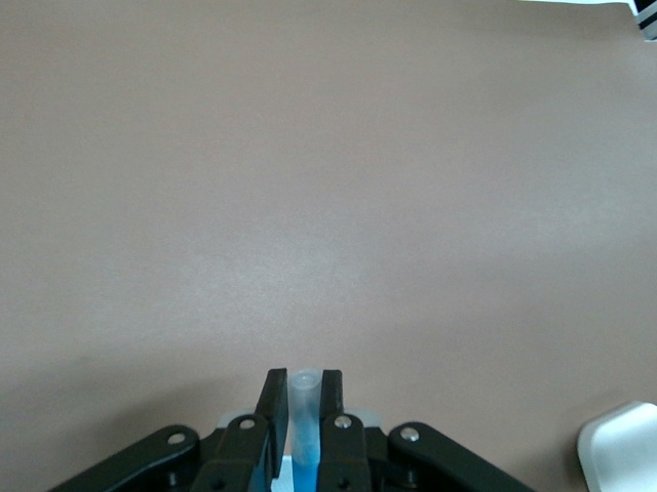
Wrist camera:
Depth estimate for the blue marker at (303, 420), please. approximately 14.8 centimetres
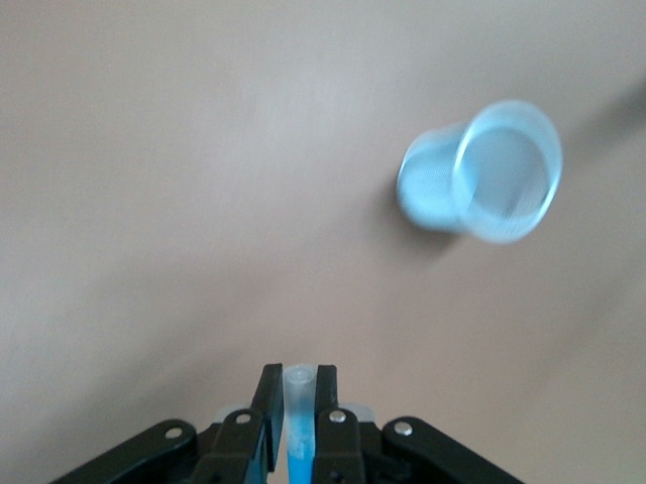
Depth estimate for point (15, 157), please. approximately 29.1 centimetres
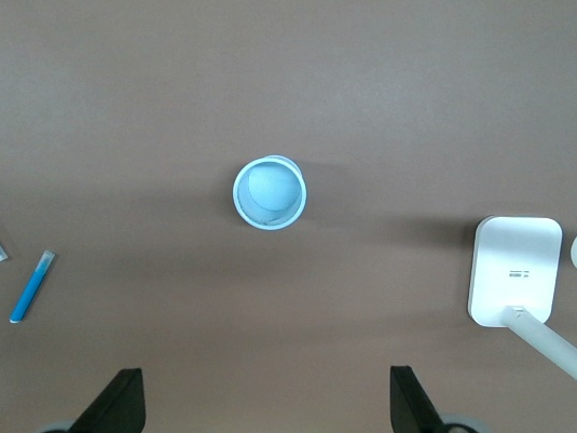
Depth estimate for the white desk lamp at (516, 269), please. approximately 59.2 centimetres
